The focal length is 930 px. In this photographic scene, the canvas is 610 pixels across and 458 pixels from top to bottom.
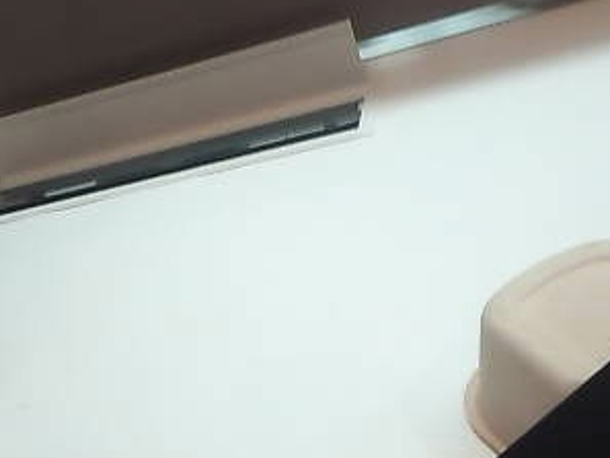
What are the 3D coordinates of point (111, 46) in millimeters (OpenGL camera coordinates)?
(-176, 167, -843)

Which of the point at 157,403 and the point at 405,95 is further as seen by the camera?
the point at 405,95

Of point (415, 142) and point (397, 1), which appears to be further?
point (397, 1)

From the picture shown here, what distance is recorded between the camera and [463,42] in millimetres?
805

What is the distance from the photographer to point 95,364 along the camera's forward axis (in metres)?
0.56

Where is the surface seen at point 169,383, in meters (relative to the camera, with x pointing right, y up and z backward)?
(-0.076, -0.086, -0.520)

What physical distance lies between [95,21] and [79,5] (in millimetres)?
20

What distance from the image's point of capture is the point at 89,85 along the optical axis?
2.853 feet

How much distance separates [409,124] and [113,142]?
0.30 metres

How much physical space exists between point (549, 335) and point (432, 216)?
21.4cm

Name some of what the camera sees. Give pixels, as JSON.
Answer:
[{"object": "cable-slot cover", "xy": [171, 105]}]

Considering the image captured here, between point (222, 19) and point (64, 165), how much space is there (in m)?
0.20

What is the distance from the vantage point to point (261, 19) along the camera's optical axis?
0.81m

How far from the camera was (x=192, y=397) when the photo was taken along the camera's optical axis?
50.0 cm

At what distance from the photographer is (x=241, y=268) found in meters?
0.60

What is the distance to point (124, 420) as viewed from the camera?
503 millimetres

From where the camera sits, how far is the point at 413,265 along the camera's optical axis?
0.54 meters

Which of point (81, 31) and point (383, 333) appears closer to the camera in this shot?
point (383, 333)
